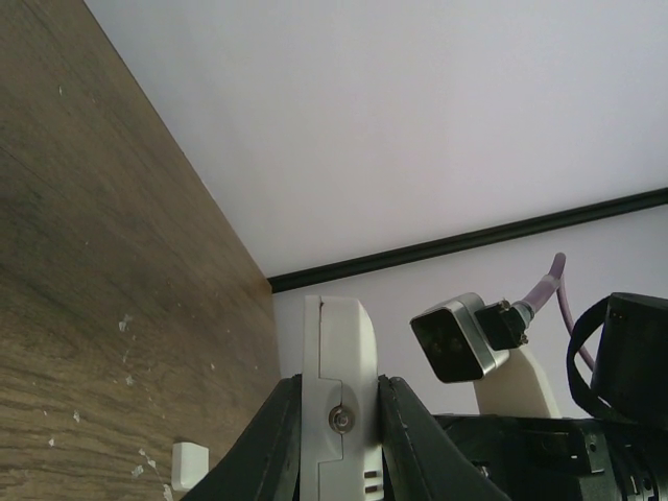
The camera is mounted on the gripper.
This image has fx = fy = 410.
The surface at (x=244, y=31) lies at roughly 47.4 centimeters from the camera.
Of the two, the surface at (x=302, y=90) and the surface at (x=210, y=40), the one nearest the camera is the surface at (x=210, y=40).
Of the surface at (x=45, y=150) and the surface at (x=541, y=31), the camera is farther from the surface at (x=541, y=31).
The distance from the camera to the surface at (x=186, y=173) comes out to 55.4 centimeters.
Looking through the camera, the surface at (x=269, y=198) is about 72.3 centimeters away.
Measured point to point, the surface at (x=45, y=150) and the surface at (x=244, y=31) are 28.2 centimeters apart.
